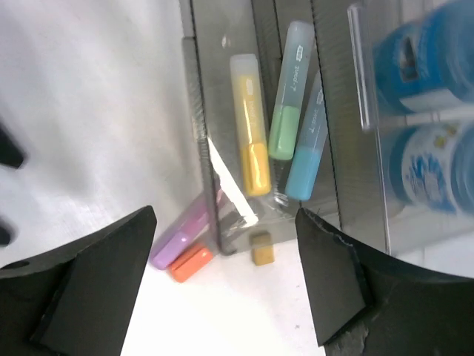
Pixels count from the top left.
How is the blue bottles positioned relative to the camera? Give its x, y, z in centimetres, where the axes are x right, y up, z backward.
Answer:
11.0, 7.6, -16.9
